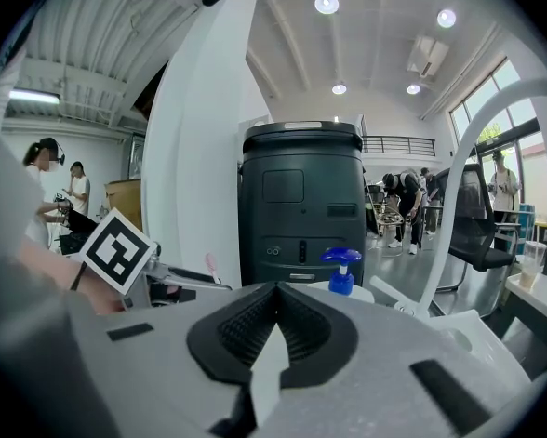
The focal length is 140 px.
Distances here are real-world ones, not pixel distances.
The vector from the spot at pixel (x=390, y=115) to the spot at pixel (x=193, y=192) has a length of 685 centimetres.
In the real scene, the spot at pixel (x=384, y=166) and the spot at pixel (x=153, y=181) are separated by 635 centimetres, point to point.
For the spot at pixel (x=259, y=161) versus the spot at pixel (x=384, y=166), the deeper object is the spot at pixel (x=384, y=166).
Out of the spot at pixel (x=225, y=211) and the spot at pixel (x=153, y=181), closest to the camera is the spot at pixel (x=153, y=181).
